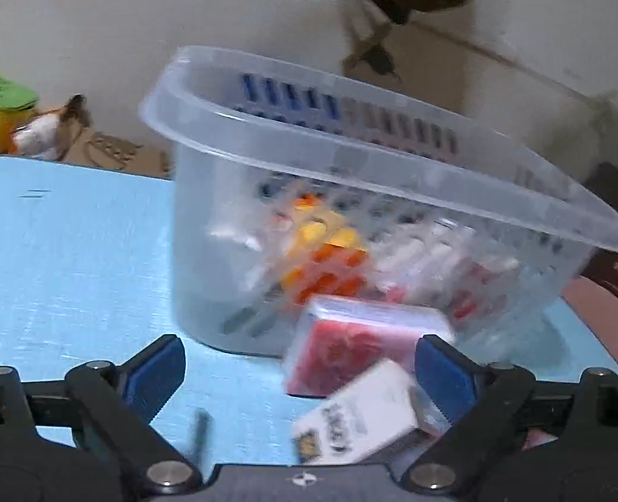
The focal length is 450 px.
Question: Is the point at (x=597, y=325) more remote from the camera than the point at (x=489, y=90)? Reply YES or NO.
Answer: NO

Question: Which is farther from the spot the photo was taken from, the point at (x=330, y=32) or the point at (x=109, y=440)?
Answer: point at (x=330, y=32)

Question: Length of the straight line joining the point at (x=438, y=85) and the point at (x=109, y=440) in centimeters?
Answer: 109.0

Question: How much distance separates the camera from the point at (x=351, y=94) in centimeters?
Answer: 32.1

Question: Checking: how far is the point at (x=504, y=129) from my camera right now in centimeters?
Answer: 108.5

